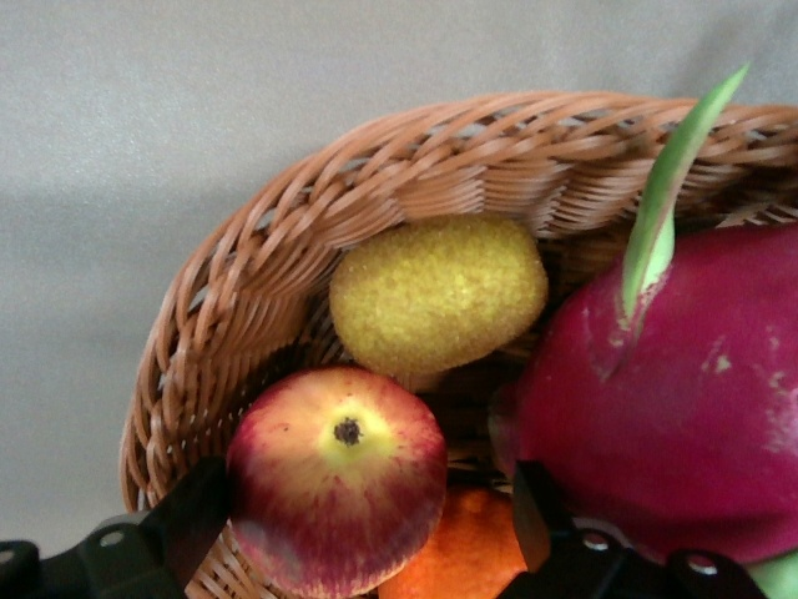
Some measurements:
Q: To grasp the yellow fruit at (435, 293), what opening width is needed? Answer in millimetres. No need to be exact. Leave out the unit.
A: 44
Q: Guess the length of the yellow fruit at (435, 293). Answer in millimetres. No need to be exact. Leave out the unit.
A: 63
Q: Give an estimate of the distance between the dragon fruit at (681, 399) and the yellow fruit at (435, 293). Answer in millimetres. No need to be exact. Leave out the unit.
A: 62
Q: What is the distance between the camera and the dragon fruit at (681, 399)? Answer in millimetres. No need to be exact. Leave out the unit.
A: 103
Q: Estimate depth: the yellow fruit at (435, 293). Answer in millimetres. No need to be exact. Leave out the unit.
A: 130
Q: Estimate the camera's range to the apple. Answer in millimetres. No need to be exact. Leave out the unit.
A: 133
